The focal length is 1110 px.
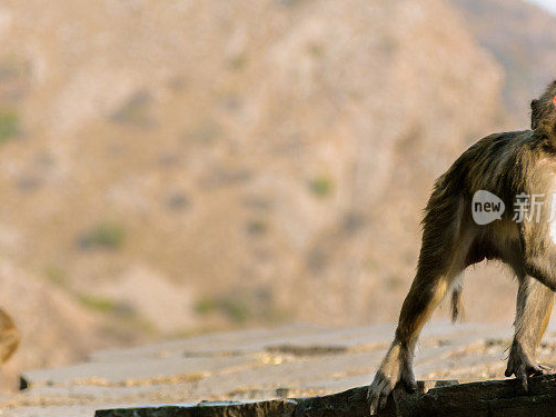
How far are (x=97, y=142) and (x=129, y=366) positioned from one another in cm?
4253

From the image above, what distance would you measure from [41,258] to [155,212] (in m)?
5.09

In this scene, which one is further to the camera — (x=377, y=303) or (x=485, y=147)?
(x=377, y=303)

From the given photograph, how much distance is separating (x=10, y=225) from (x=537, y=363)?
146 feet

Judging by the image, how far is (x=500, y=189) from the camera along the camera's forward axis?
11.9ft

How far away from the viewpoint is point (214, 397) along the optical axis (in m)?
5.02

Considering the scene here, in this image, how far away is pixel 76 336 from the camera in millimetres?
34792

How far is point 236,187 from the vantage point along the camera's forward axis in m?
46.3

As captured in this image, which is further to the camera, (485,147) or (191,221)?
(191,221)

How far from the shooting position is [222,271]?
44900mm

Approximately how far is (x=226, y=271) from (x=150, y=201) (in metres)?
5.34

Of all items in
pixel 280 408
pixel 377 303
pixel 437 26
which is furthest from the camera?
pixel 437 26

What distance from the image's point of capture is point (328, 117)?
1851 inches

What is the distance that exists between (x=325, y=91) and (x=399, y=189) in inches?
235

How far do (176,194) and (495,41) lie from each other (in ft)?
108

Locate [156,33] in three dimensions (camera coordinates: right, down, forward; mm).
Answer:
(-5632, -8074, 51501)

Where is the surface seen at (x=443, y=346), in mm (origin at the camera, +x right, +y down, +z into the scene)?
(846, 707, 5715)

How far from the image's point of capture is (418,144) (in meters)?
45.6

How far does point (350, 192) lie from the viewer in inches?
1775

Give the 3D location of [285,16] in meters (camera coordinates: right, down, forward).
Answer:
(0.33, -8.73, 50.56)

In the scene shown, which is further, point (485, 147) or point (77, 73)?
point (77, 73)

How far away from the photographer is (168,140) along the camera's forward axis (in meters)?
49.2

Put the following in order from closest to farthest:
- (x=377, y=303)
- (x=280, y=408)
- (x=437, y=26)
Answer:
(x=280, y=408) → (x=377, y=303) → (x=437, y=26)
